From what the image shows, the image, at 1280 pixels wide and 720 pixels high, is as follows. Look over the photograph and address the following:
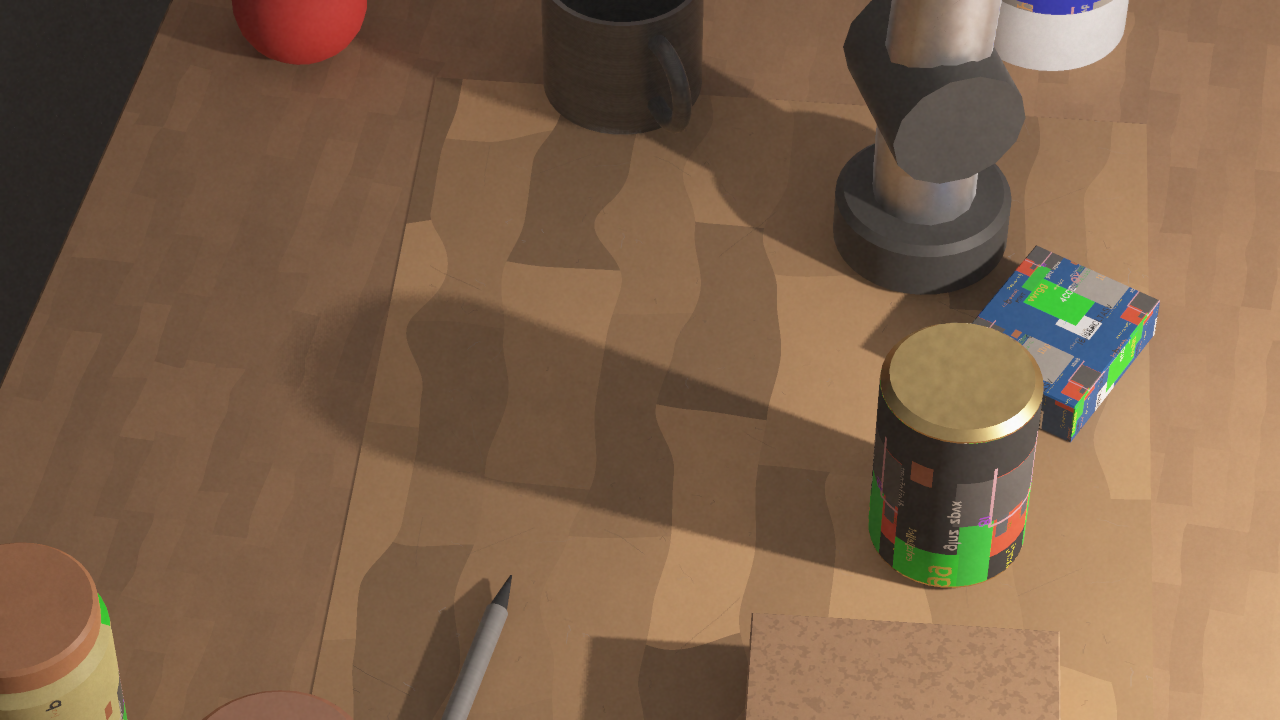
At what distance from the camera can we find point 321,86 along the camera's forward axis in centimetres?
183.7

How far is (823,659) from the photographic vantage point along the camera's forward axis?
152.4cm

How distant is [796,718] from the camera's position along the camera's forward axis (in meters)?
1.501

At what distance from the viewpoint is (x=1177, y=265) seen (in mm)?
1746

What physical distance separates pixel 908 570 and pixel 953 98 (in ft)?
0.753

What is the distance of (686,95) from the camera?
1.754m

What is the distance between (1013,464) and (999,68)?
216mm

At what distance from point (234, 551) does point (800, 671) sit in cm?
28.4

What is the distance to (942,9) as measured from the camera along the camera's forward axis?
1.613 meters

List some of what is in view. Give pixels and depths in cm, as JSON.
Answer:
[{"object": "mug", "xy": [623, 62], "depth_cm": 177.3}]

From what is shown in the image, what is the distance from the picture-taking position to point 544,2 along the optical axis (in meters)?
1.783

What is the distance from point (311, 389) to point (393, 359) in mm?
44

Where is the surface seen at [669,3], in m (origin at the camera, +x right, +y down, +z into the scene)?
(0.016, -0.192, 1.840)

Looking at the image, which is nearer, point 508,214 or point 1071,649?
point 1071,649

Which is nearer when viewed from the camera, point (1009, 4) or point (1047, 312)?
point (1047, 312)

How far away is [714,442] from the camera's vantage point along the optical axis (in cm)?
166.1

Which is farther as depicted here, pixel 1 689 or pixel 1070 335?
pixel 1070 335

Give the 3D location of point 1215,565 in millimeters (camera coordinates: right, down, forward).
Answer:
(272, 97, 1609)
